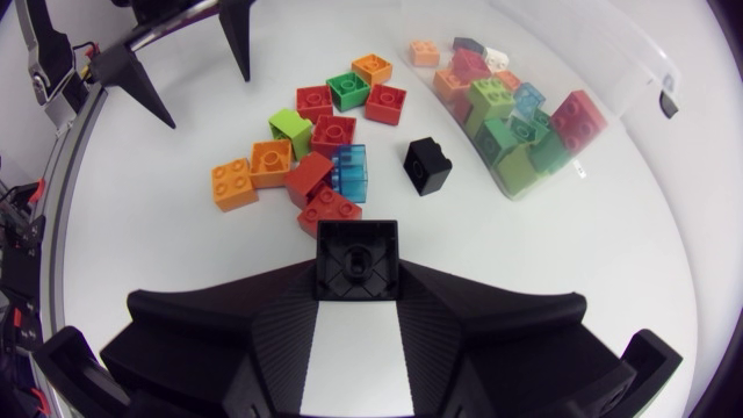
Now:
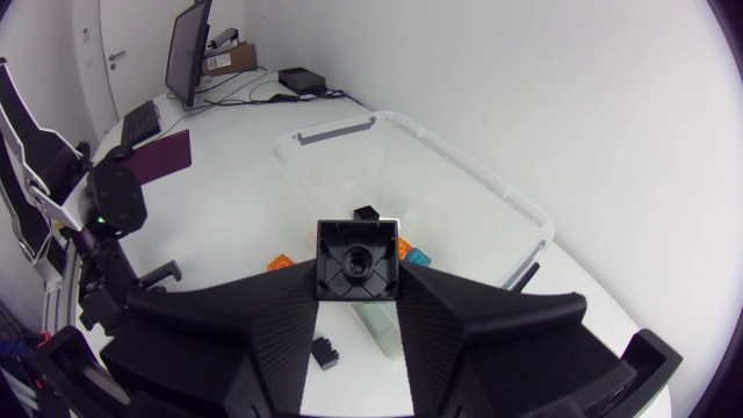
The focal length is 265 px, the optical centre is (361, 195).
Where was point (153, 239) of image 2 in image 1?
[199, 57]
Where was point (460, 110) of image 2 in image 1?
out of view
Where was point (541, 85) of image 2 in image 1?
out of view
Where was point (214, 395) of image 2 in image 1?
on the gripper
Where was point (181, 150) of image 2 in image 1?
out of view
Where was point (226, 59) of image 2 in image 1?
out of view
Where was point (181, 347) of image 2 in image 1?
on the gripper
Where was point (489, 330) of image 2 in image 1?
on the gripper
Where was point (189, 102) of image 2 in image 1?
out of view
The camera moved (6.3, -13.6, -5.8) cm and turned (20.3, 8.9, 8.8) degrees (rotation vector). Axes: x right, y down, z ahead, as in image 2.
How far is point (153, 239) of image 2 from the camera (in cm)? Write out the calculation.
Same point in image 1: (199, 57)
Lens distortion: too large to triangulate
Depth by eye ≈ 36.7 cm
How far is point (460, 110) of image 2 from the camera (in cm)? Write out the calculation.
Same point in image 1: out of view, so can't triangulate
Depth by eye ≈ 56.3 cm
